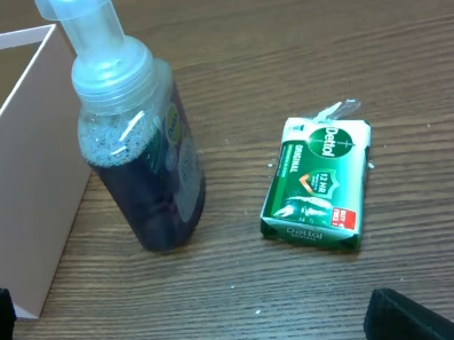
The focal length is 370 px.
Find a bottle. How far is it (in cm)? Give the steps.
Pixel: (136, 142)
Edge pixels: (78, 121), (174, 91)
Span in pixels = √((174 − 78)² + (121 − 91)²) = 101 px
True span ≈ 5.2 cm
Distance from the camera = focal length × true span ÷ span in pixels = 370 × 5.2 ÷ 101 = 19.0 cm
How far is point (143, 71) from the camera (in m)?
0.18
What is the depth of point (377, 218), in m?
0.23
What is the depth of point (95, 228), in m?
0.28
